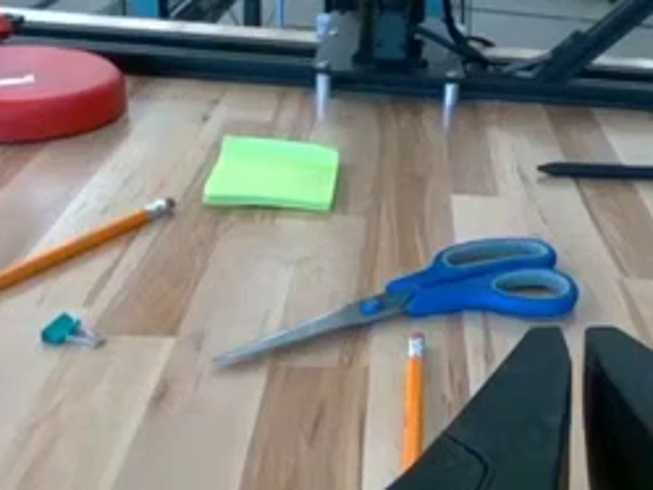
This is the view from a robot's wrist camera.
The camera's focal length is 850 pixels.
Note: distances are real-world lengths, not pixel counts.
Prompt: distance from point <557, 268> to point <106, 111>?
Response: They're about 358 mm apart.

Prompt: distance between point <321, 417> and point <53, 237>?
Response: My estimate is 212 mm.

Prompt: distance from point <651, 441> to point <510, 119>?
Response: It's about 640 mm.

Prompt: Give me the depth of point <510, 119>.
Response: Roughly 688 mm from the viewpoint.

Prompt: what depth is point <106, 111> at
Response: 648 mm.

